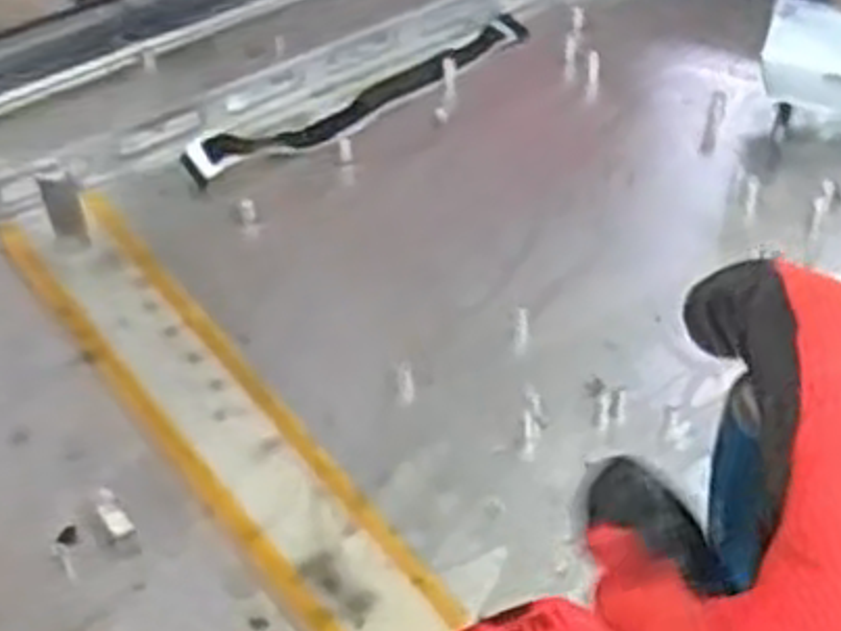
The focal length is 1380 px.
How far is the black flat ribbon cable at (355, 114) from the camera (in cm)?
72.9
